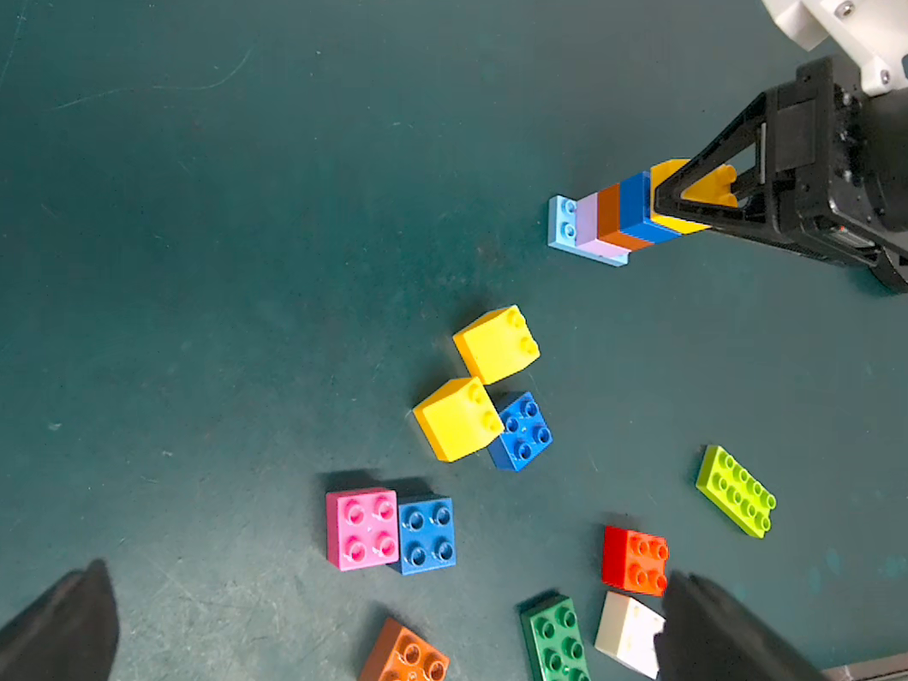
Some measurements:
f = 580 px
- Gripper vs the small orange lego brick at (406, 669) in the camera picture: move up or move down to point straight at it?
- Down.
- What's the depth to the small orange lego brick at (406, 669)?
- 27.7 centimetres.
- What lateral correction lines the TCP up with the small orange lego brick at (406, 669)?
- 0.8 centimetres to the right.
